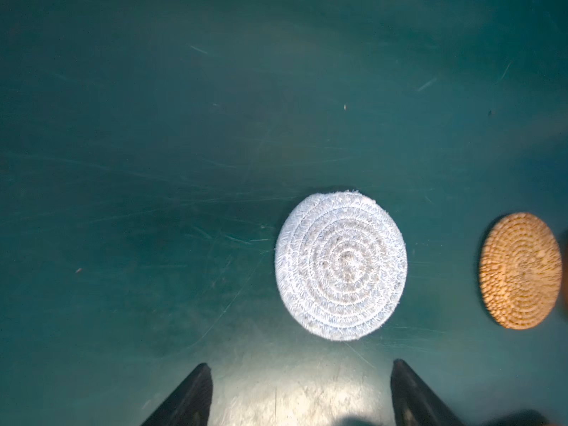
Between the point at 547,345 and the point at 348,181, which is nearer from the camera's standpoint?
the point at 348,181

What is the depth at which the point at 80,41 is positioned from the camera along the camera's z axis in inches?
6.19

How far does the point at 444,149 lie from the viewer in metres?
0.207

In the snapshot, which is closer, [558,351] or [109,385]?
[109,385]

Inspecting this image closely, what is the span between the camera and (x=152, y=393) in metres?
0.146

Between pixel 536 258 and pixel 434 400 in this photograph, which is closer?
pixel 434 400

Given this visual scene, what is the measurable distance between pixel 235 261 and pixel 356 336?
105 millimetres

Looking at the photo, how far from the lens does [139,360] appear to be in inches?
5.78

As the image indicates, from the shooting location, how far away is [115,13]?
6.39 inches

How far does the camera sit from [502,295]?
0.204 metres

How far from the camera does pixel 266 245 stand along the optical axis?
0.553 feet

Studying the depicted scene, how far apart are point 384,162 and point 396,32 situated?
0.103 m

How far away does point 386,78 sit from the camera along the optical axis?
19.9 cm

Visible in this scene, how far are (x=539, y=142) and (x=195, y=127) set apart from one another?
1.069 feet

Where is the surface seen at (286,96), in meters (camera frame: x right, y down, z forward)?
(0.003, -0.078, 0.180)

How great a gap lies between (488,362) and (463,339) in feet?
0.123

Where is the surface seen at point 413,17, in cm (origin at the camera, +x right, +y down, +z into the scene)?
(11.1, -15.4, 20.9)

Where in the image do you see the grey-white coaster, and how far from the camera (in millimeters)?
(340, 265), 176 millimeters
